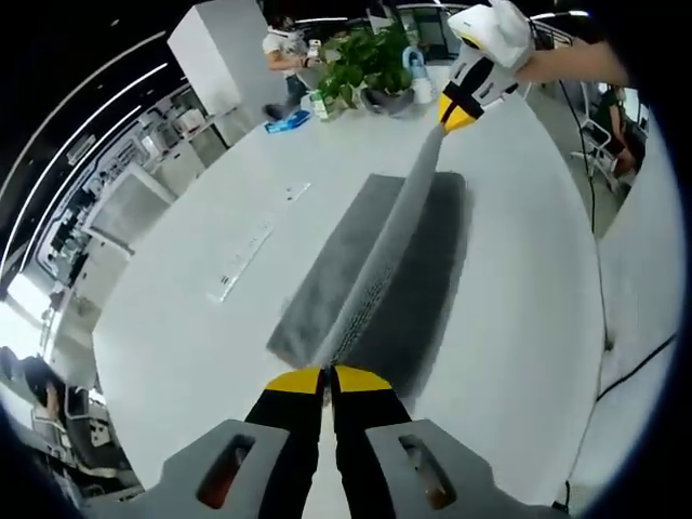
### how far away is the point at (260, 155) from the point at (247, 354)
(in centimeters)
60.8 centimetres

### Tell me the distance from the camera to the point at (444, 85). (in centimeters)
69.5 centimetres

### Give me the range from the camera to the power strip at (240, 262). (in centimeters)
37.3 centimetres

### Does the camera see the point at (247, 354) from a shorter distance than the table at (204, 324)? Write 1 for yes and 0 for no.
1

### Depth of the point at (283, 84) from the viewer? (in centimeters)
263.9 centimetres

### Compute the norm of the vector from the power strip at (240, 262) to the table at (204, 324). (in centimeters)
12.5 centimetres

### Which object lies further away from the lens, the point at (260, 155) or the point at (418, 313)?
the point at (260, 155)

